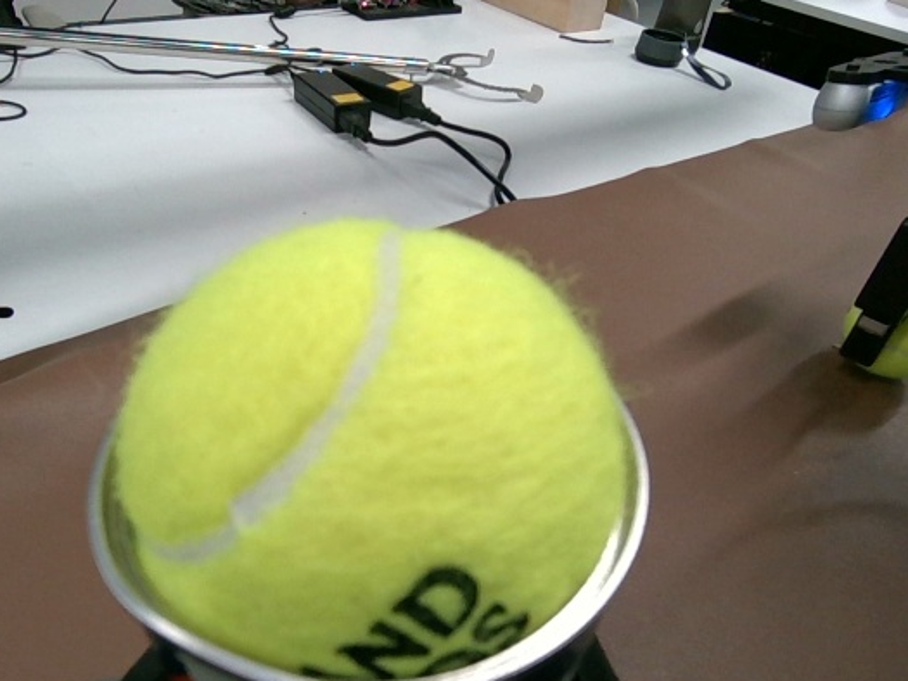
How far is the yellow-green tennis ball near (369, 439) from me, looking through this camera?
It's 0.08 m away.
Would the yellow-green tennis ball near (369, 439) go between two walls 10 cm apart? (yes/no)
yes
